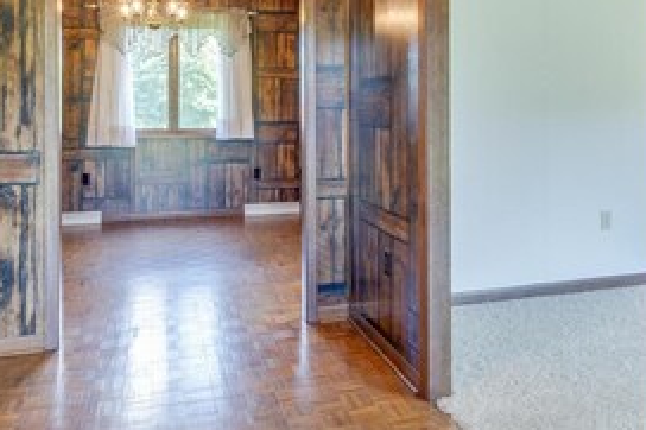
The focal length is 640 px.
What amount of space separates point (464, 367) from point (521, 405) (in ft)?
1.42

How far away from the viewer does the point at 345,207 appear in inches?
148

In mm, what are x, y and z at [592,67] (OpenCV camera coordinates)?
(1817, -996, 4043)

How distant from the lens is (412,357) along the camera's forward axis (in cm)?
288

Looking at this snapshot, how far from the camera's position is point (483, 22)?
384cm

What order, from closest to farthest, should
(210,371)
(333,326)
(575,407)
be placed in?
(575,407) → (210,371) → (333,326)

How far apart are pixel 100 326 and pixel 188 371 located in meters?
0.93

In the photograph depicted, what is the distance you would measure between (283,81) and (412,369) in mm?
5042

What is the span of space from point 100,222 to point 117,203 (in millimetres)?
255

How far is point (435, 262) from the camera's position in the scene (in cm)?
267

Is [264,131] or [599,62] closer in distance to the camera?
[599,62]

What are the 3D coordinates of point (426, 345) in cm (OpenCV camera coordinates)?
(44, 52, 273)

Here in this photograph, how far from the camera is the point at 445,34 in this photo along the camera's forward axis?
2.51 m

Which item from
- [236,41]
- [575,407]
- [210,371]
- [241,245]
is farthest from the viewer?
[236,41]

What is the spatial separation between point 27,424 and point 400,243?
65.0 inches

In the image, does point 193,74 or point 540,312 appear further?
point 193,74

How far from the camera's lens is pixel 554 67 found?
399 cm

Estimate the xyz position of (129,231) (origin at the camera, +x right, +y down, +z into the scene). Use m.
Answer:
(-1.93, 0.11, 6.67)

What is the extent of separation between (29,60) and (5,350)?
56.3 inches

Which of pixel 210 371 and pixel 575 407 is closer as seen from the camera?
pixel 575 407

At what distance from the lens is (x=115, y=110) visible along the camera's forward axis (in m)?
6.92

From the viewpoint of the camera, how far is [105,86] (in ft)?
22.5

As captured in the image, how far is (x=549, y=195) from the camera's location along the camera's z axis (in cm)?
410
